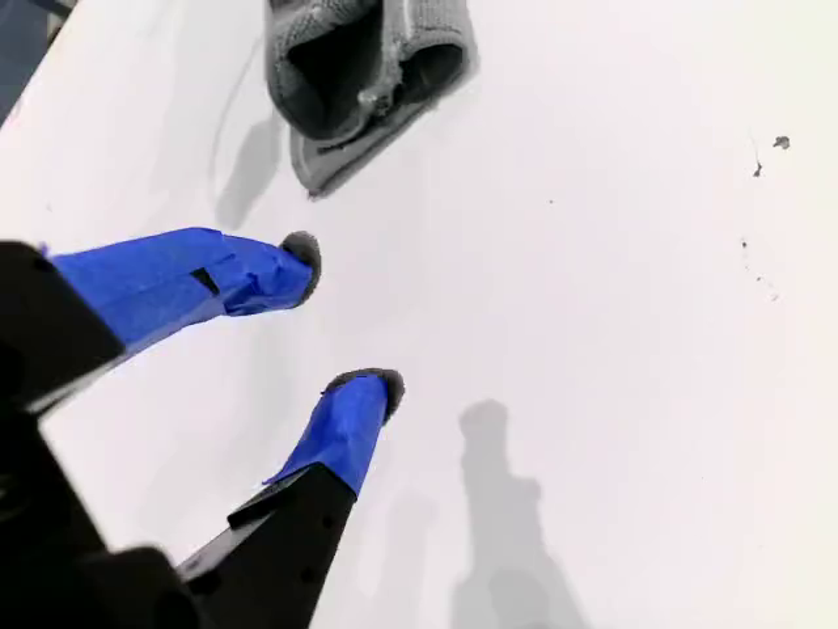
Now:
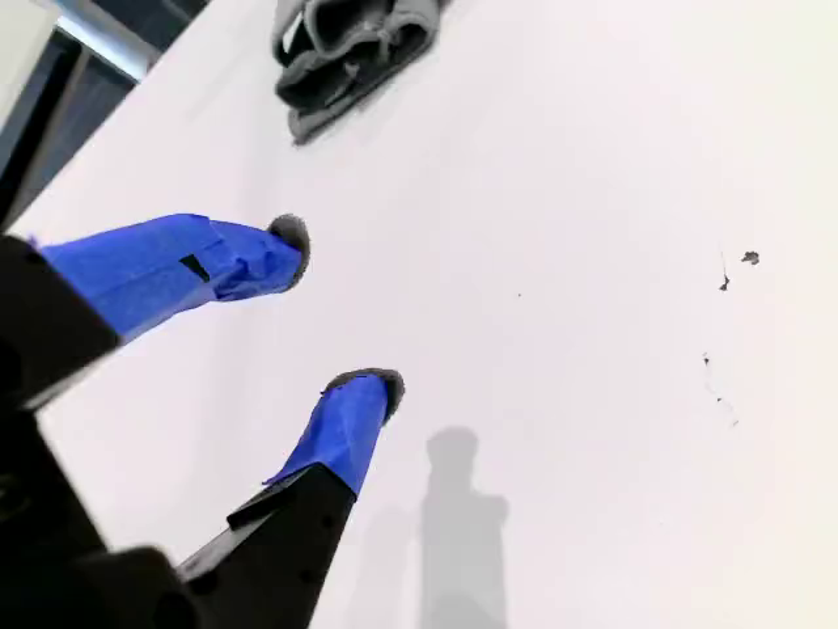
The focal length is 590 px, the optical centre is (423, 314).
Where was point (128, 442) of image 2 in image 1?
[204, 401]
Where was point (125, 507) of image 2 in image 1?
[212, 460]
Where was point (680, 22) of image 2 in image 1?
out of view
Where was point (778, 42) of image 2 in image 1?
out of view
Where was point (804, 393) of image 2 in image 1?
out of view
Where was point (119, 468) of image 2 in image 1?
[200, 425]
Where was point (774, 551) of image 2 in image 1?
out of view
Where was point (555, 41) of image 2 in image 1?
out of view
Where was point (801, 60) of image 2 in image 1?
out of view
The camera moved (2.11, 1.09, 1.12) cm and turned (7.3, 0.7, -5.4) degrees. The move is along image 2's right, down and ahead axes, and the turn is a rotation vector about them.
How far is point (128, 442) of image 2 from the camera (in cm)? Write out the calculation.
Same point in image 1: (204, 401)
Lens distortion: small
Corrected for the turn = (204, 401) rotated by (-7.3, -0.7, 5.4) degrees = (179, 458)
Shift in x = 179 − 128 = 51 px
Pixels from centre = 179 − 423 = -244 px
Depth = (focal length × move right − pixels from centre × move ahead) ÷ shift = (590 × 2.11 − (-244) × 1.12) ÷ 51 = (1244.9 − (-273.28)) ÷ 51 = 1518.18 ÷ 51 = 29.8 cm
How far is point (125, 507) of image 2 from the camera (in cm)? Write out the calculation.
Same point in image 1: (212, 460)
Lens distortion: small
Corrected for the turn = (212, 460) rotated by (-7.3, -0.7, 5.4) degrees = (178, 521)
Shift in x = 178 − 125 = 53 px
Pixels from centre = 178 − 423 = -245 px
Depth = (focal length × move right − pixels from centre × move ahead) ÷ shift = (590 × 2.11 − (-245) × 1.12) ÷ 53 = (1244.9 − (-274.4)) ÷ 53 = 1519.3 ÷ 53 = 28.7 cm
